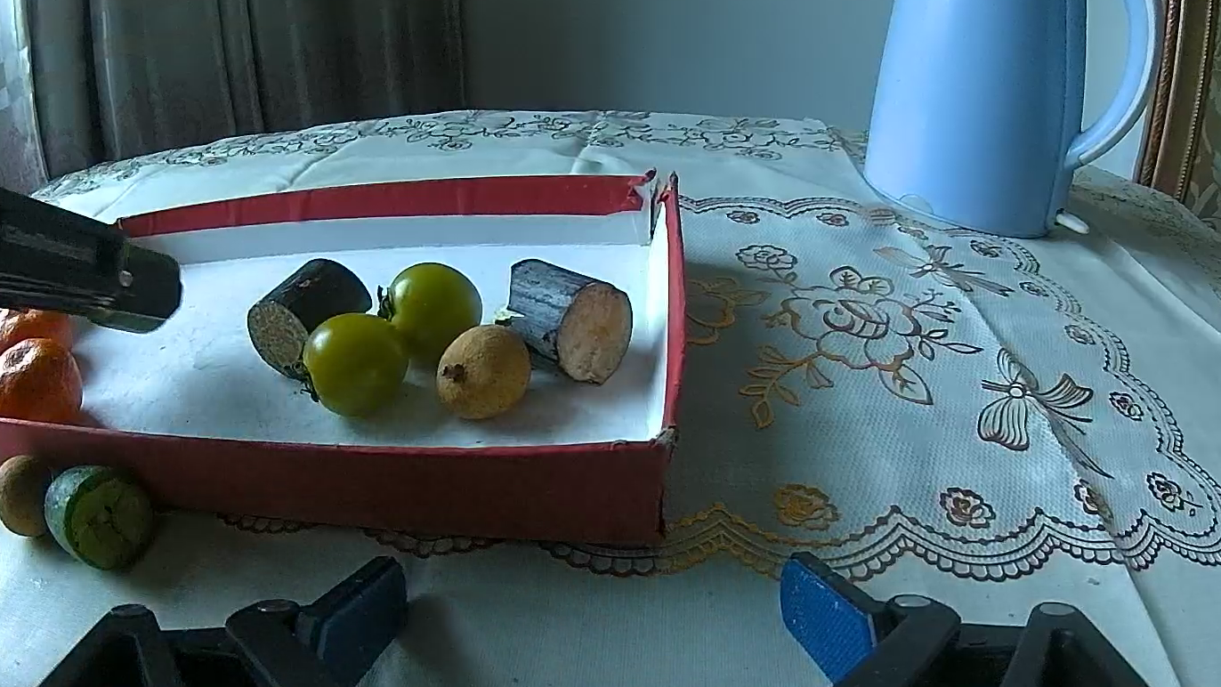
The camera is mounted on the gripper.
> Scanning upward from the bottom edge of the image, which of the small brown fruit located at (483,372) or the blue kettle do you hit last?
the blue kettle
> To make space for a caption beside the blue kettle, away from the round green fruit located at (355,356), should the image be padded on the left or right edge?
right
> From the camera's view, which of the two is not the rightmost: the blue kettle or the round green fruit located at (355,356)?
the round green fruit
> Assuming they are the same real size, which would fill less of this camera's frame, the small brown fruit located at (483,372) or the blue kettle?
the blue kettle
